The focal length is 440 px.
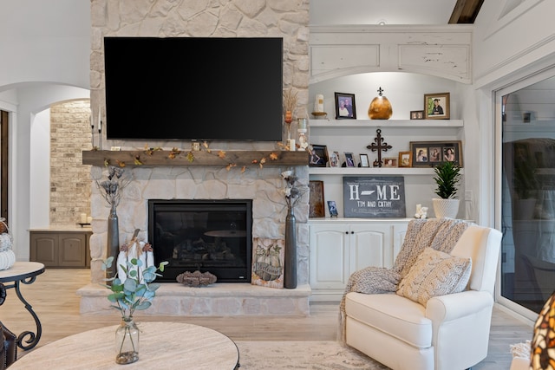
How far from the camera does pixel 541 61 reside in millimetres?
3547

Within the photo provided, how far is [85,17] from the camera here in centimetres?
504

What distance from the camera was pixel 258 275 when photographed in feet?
14.1

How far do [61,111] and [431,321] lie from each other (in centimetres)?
616

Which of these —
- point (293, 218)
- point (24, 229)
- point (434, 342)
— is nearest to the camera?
point (434, 342)

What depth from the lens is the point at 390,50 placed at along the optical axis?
4758 millimetres

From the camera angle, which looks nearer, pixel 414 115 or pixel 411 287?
pixel 411 287

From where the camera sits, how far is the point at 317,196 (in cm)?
498

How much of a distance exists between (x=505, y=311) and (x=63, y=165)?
20.1 ft

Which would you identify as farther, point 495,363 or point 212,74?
point 212,74

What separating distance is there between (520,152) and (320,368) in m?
2.76

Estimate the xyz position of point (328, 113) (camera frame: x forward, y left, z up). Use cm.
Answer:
(508, -58, 82)

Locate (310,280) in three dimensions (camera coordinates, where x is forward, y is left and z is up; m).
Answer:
(4.58, -0.34, -0.98)

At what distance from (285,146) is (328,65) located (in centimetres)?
110

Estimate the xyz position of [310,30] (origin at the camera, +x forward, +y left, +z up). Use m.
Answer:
(4.77, -0.36, 1.66)

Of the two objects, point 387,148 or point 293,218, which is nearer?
point 293,218

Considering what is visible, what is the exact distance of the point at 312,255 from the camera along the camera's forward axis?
4555 millimetres

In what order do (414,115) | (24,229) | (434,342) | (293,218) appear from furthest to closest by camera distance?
(24,229) > (414,115) > (293,218) > (434,342)

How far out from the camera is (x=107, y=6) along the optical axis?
438 cm

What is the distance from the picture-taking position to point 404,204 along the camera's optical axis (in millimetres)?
5023

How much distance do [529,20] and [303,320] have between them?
3166 mm

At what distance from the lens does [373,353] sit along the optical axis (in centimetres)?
294

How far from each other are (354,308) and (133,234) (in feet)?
7.61
